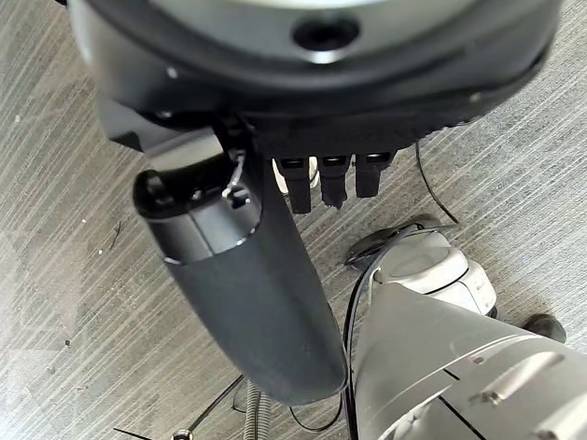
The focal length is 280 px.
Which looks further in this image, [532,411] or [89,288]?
[89,288]

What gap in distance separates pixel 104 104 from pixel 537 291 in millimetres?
698

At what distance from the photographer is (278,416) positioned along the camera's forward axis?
0.725 metres

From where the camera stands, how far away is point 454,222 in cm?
53.9

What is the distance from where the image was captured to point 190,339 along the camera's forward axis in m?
0.722

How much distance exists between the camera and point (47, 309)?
2.767ft

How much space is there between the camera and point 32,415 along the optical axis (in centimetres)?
91.2

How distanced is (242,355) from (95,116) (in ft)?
2.862

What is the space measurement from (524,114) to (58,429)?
1514 mm

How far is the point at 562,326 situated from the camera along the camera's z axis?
510mm

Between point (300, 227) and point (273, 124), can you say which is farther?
point (300, 227)

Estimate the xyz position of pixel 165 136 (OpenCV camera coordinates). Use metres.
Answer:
(-0.029, -0.019, 0.064)

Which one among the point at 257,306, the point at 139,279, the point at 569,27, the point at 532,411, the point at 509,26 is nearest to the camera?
the point at 509,26

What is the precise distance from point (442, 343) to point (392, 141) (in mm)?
182

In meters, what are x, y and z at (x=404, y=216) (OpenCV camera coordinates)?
(0.219, -0.006, 0.557)

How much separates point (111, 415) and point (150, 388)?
0.191 meters

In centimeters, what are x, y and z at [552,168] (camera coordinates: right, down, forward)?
(46.1, -9.2, 50.2)

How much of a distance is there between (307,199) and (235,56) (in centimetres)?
10.0

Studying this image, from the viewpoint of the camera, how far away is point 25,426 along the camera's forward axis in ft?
3.047

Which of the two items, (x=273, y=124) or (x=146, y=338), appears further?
(x=146, y=338)

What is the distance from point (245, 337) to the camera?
0.078 m

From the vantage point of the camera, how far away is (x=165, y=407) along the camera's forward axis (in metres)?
0.766

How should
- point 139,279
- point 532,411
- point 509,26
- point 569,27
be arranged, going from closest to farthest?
point 509,26, point 532,411, point 569,27, point 139,279
